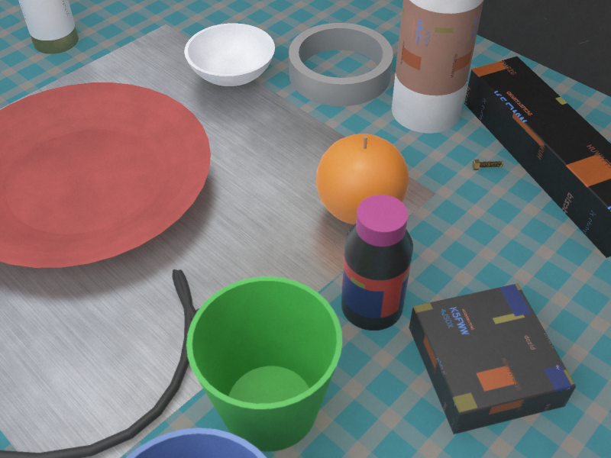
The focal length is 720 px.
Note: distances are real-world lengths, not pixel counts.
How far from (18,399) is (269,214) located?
217mm

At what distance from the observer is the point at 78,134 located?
0.607 metres

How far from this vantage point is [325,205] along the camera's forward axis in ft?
1.723

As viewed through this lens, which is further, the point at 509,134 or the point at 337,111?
the point at 337,111

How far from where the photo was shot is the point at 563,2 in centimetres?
81.1

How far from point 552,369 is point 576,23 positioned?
52.0 centimetres

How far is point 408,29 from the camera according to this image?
55.4 centimetres

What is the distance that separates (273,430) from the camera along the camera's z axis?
15.43 inches

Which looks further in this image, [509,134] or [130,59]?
[130,59]

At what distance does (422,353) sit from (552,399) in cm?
8.2

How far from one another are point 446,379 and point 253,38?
38.7 cm

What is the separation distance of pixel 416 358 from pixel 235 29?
368mm

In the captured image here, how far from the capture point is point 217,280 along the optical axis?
51.0 cm

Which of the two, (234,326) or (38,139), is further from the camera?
(38,139)

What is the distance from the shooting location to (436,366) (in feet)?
1.442

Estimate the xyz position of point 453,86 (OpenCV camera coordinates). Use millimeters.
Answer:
(119, -115, 580)

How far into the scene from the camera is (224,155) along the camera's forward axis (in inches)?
23.44

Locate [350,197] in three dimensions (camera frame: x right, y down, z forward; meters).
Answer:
(0.032, -0.022, 0.503)

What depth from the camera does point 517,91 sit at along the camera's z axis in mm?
588

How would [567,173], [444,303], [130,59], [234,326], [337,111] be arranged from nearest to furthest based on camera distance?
[234,326]
[444,303]
[567,173]
[337,111]
[130,59]

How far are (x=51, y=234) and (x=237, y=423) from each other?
0.757 feet

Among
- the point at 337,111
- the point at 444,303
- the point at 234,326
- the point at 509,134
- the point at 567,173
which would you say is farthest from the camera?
the point at 337,111

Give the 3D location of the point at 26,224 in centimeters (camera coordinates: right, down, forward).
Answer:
(-20.9, -0.3, 54.0)
